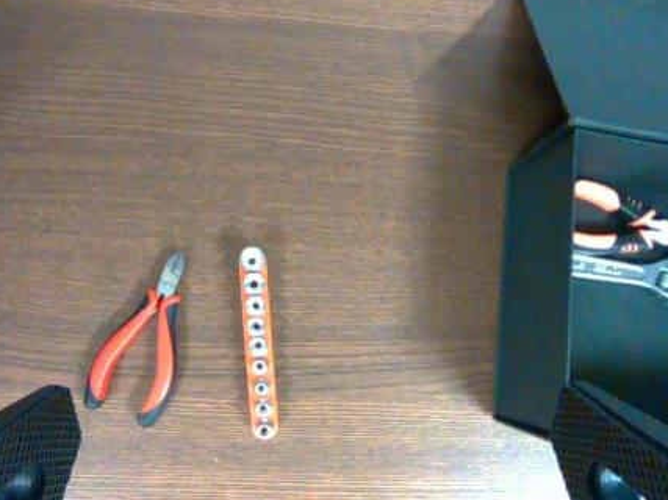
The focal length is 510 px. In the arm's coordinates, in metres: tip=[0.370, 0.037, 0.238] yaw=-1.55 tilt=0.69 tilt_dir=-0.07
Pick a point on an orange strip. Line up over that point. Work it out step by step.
Orange strip: at (258, 342)
Where the gripper would land: (290, 369)
Offset right in the image ≈ -0.021 m
Offset up in the image ≈ 0.017 m
Image right, in the arm's axes = (cos(yaw), sin(yaw)) = (cos(-1.55), sin(-1.55)) = (0.021, -1.000)
Image up, in the arm's axes = (-sin(yaw), cos(yaw)) = (1.000, 0.021)
Move = offset right × image right + offset up × image up = -0.021 × (0.021, -1.000) + 0.017 × (1.000, 0.021) = (0.017, 0.021) m
Goal = tip + move = (0.370, 0.037) + (0.017, 0.021) = (0.387, 0.058) m
Distance to move = √(0.017² + 0.021²) = 0.027 m
Lined up already (within 0.02 m)? 0.027 ≥ 0.02, so no
